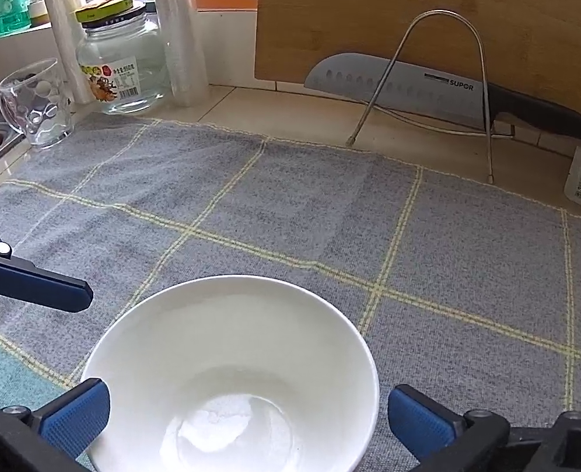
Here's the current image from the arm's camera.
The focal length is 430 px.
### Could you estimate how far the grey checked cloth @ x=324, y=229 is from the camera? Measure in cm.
about 32.7 cm

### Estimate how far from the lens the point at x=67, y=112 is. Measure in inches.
about 18.1 in

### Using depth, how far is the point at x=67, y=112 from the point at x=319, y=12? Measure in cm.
about 31.4 cm

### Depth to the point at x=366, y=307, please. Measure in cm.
about 27.5 cm

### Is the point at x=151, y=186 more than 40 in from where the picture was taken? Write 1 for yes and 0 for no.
0

